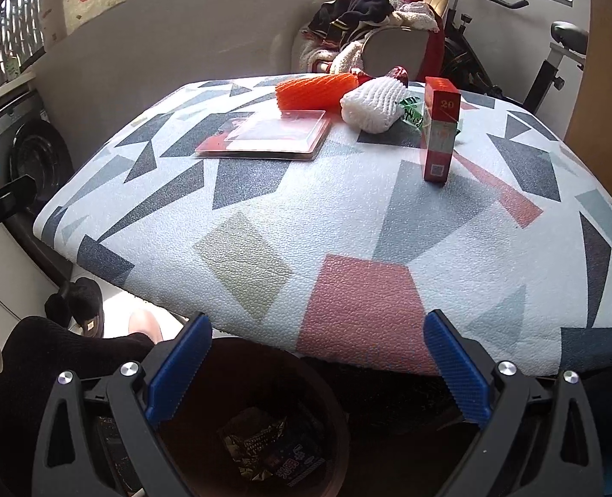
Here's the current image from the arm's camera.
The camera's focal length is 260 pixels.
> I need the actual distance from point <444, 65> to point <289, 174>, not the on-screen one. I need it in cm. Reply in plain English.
The direct distance between point <444, 65> and point <289, 174> works out to 115.9 centimetres.
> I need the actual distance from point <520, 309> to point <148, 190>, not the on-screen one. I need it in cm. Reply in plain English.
The direct distance between point <520, 309> and point <148, 190> works out to 36.9 centimetres.
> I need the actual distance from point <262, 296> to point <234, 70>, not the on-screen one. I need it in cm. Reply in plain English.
The direct distance between point <262, 296> and point <234, 70> works out to 131.9 centimetres.
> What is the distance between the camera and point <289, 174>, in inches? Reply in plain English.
The camera sees point <289, 174> at a depth of 9.7 inches.
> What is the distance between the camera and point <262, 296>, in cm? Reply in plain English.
Point <262, 296> appears at a camera distance of 16.5 centimetres.
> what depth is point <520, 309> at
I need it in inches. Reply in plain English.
The depth of point <520, 309> is 5.1 inches.
